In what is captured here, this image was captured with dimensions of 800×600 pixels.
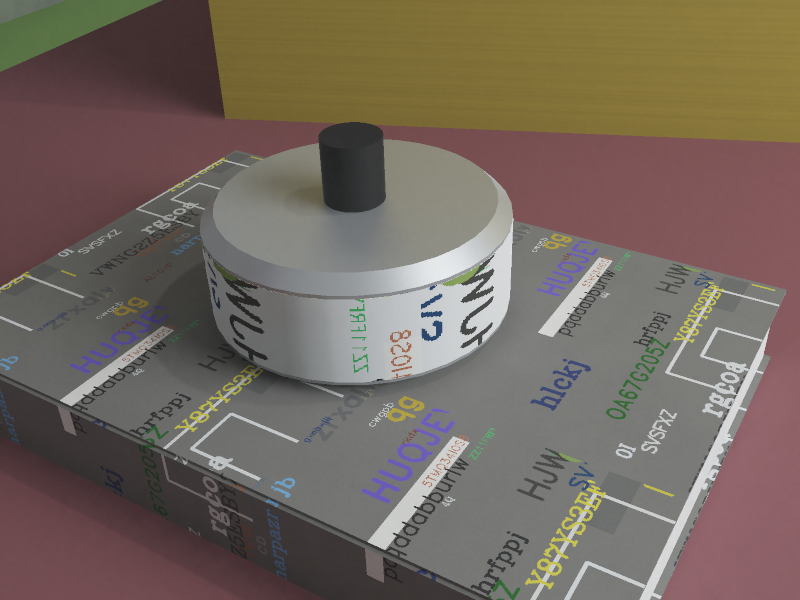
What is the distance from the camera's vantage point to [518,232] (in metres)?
0.30

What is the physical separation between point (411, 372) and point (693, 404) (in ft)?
0.23

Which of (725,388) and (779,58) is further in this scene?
(779,58)

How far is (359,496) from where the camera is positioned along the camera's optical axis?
8.19 inches

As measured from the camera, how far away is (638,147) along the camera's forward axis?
1.362ft

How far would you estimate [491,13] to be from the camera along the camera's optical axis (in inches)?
15.99

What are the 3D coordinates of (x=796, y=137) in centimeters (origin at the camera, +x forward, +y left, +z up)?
(41.3, -17.6, 7.2)

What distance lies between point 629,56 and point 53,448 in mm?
288

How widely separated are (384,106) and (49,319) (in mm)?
216

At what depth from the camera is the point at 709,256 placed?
1.104 ft

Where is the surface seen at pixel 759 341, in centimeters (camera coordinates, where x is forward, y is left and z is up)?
(25.1, -9.7, -1.1)

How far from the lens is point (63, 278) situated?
289 mm

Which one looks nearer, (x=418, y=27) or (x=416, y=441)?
(x=416, y=441)

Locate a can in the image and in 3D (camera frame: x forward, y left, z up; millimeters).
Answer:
(359, 268), at (222, 10, 8)

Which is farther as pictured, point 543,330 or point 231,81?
point 231,81

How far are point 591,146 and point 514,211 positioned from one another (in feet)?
0.23

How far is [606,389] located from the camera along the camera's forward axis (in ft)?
0.78

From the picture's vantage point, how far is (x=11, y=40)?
3208 mm
